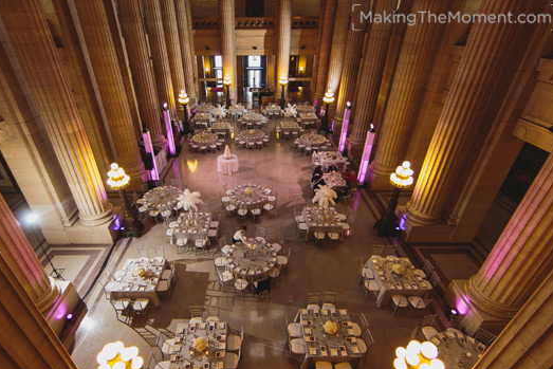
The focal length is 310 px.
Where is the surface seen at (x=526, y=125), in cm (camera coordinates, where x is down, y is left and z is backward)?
(-144, -610, -799)

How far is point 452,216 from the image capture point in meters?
10.3

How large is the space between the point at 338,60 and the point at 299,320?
55.7 ft

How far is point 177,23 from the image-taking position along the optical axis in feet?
64.1

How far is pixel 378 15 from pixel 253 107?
13.2m

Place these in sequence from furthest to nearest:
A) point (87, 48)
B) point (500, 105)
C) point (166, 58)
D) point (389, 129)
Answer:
point (166, 58) → point (389, 129) → point (87, 48) → point (500, 105)

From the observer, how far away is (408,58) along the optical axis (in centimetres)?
1116

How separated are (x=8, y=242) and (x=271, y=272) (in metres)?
6.25

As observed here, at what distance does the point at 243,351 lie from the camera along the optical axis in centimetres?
722

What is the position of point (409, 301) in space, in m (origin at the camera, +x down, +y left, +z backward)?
(3.12, -3.50, -8.28)

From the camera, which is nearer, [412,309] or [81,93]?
[412,309]

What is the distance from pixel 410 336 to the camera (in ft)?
25.3

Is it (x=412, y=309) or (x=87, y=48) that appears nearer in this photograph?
(x=412, y=309)

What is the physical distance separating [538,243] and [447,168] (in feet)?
11.4

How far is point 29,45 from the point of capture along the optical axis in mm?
7151

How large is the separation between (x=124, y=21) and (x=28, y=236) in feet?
30.8

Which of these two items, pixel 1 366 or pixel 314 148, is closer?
pixel 1 366

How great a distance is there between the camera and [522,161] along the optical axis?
14.3 metres

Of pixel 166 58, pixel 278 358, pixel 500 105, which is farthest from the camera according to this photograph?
pixel 166 58

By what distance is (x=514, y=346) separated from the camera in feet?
10.9

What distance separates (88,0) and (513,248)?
1336 cm

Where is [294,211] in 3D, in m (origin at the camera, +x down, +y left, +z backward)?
(1.08, -0.67, -11.96)

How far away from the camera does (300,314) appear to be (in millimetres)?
7389
